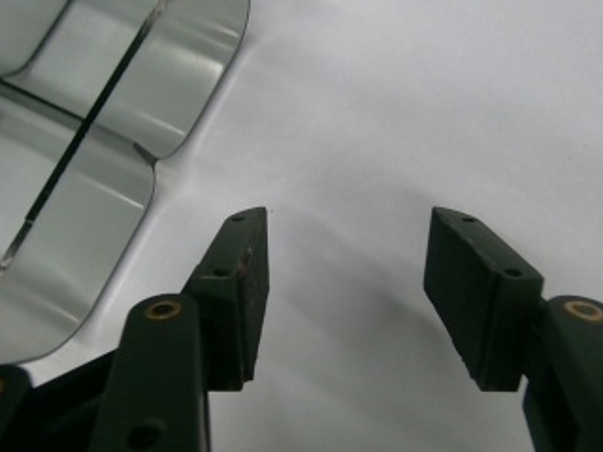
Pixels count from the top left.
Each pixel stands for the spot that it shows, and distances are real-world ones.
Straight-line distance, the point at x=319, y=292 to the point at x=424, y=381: 40 mm.
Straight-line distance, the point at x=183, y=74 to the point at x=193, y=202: 44 mm.
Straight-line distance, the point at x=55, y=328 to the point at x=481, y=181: 138 mm.
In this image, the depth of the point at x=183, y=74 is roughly 136 mm.
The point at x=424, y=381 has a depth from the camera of 118 mm.
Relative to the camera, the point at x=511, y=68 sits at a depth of 133 mm.
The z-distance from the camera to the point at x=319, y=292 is 124 mm.
